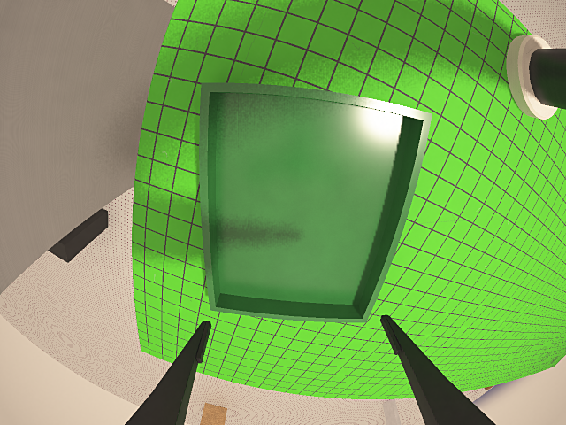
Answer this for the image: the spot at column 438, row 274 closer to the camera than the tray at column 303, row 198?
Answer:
no
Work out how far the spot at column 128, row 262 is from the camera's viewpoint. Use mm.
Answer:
1341 mm
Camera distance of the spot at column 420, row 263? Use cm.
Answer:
23.8 cm
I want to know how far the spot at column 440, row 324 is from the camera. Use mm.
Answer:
284 mm
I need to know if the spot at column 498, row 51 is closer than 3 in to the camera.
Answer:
no
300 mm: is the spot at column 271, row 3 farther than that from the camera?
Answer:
no
